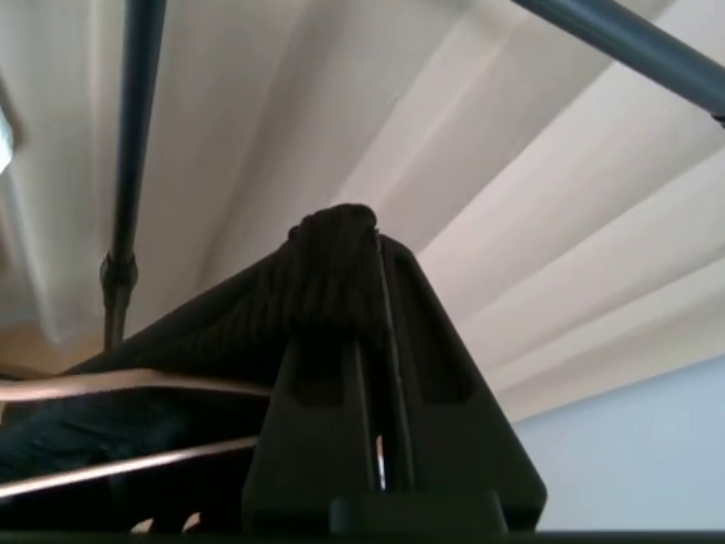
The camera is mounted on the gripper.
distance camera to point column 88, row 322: 113.1 cm.
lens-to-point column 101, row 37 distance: 46.6 cm.
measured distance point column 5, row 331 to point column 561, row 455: 125.1 cm.
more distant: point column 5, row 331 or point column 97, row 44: Point column 5, row 331.
